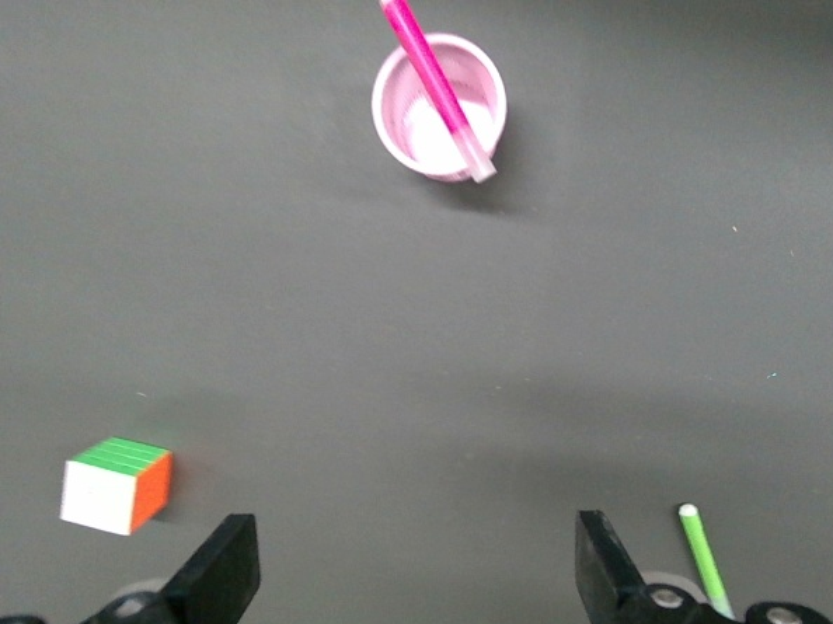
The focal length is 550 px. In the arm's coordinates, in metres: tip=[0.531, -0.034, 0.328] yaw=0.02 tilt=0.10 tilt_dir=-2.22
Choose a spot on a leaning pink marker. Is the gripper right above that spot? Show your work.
Leaning pink marker: at (436, 84)
Spot straight below the gripper: (465, 349)
Error right in the image ≈ -0.010 m
Error up in the image ≈ 0.191 m
Image right, in the arm's axes = (cos(yaw), sin(yaw)) = (cos(0.02), sin(0.02)) = (1.000, 0.020)
Image up, in the arm's axes = (-sin(yaw), cos(yaw)) = (-0.020, 1.000)
Move = error right × image right + error up × image up = -0.010 × (1.000, 0.020) + 0.191 × (-0.020, 1.000) = (-0.014, 0.191) m
New position = tip + move = (0.531, -0.034) + (-0.014, 0.191) = (0.517, 0.157) m
Length of the move = √((-0.014)² + 0.191²) = 0.192 m
Lined up (within 0.02 m)? 0.192 ≥ 0.02, so no
